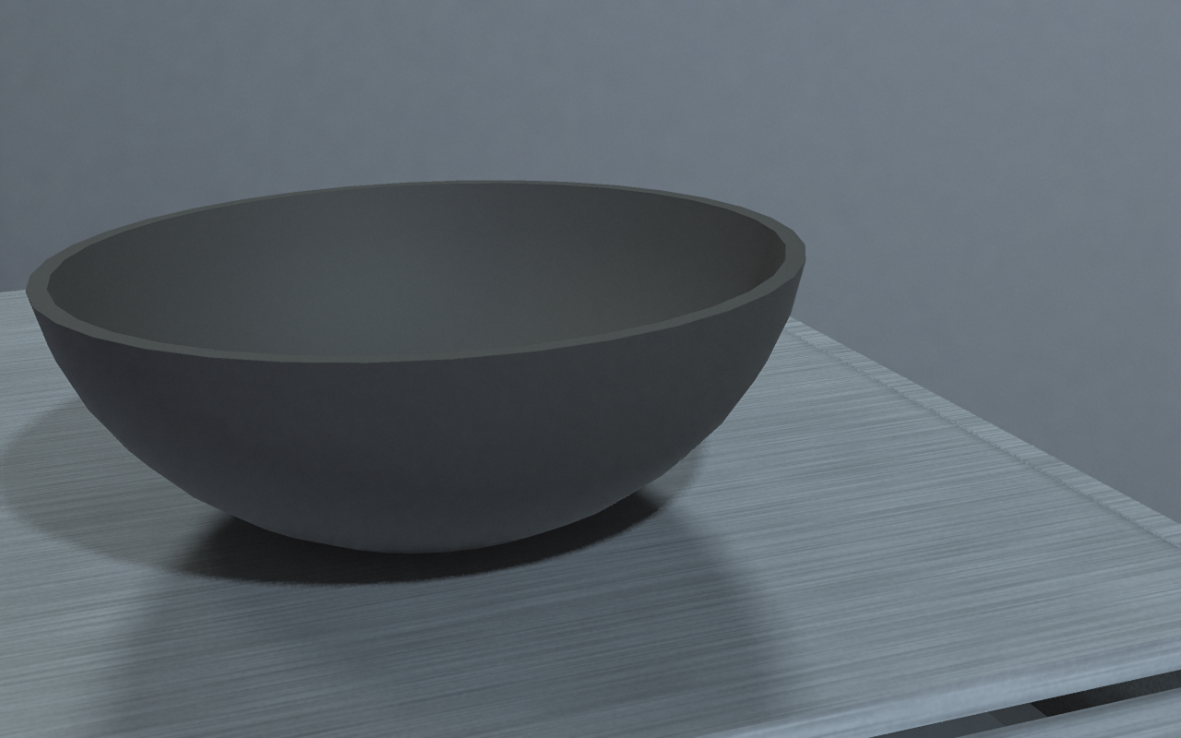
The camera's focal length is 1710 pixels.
Measure how much further back the bowl at <415, 293> is relative to the spot at pixel <227, 396>.
Answer:
101 mm
Report the depth value at the spot at pixel <650, 33>.
Answer:
2724 mm
does the spot at pixel <769, 347> sit further than 110 mm away from the lens
Answer:
yes
Camera-to-spot at pixel <73, 404> range?
Answer:
325 mm
How much distance separates the camera from the spot at pixel <369, 372>?
Answer:
210 mm
